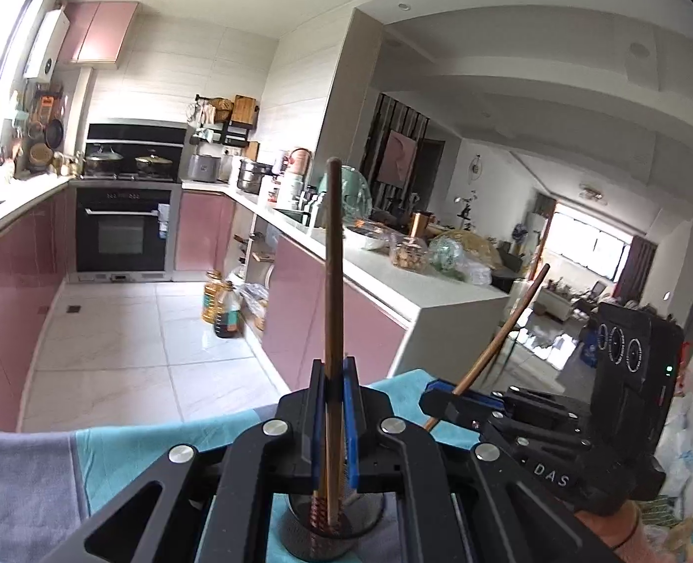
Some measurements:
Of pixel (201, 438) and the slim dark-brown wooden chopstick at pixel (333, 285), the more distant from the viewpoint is pixel (201, 438).
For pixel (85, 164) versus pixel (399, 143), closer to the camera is pixel (85, 164).
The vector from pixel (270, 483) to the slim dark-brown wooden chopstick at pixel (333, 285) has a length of 7.1 centimeters.
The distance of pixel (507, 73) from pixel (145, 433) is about 246.3 centimeters.
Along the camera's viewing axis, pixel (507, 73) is 153.0 centimeters out.
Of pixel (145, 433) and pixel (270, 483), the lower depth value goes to pixel (270, 483).
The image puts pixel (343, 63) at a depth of 144.5 centimeters.
